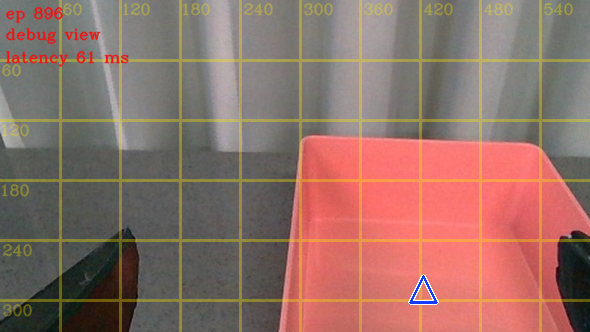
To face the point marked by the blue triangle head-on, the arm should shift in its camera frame down.
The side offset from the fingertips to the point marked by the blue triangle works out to 0.108 m right.
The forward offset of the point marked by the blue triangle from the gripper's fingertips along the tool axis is 0.256 m.
